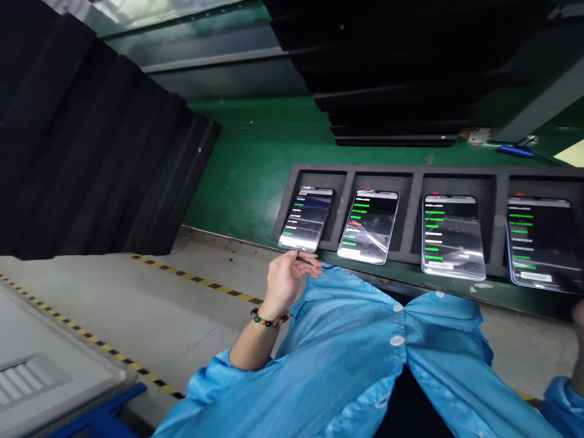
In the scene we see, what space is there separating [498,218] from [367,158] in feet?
0.847

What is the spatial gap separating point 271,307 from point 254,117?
23.61 inches

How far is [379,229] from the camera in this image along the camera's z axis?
30.1 centimetres

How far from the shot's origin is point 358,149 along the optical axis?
0.384 meters

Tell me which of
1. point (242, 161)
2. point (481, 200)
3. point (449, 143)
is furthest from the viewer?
point (242, 161)

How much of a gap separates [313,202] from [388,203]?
142 millimetres

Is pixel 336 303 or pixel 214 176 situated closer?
pixel 336 303

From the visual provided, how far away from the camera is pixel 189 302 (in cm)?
159.3

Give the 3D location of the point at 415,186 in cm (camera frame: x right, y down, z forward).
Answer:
(20.8, -7.4, 29.2)

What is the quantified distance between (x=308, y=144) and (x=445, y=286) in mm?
460

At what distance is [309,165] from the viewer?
39.5 centimetres

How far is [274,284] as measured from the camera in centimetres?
31.1

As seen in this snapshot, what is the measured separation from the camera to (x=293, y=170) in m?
0.406

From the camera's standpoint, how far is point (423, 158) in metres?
0.323

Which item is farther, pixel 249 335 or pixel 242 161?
pixel 242 161

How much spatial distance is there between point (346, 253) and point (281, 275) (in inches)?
4.53

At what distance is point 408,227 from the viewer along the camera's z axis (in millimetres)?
284

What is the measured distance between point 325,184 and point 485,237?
11.27 inches

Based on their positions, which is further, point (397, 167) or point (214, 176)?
point (214, 176)

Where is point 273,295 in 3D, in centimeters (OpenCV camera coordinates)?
(-2.7, 15.9, 30.8)

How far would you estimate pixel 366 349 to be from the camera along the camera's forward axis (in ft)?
0.746

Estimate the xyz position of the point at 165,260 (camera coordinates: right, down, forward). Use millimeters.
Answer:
(-1040, 461, 1763)

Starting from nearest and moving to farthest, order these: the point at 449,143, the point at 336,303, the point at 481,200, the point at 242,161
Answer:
the point at 481,200 < the point at 449,143 < the point at 336,303 < the point at 242,161
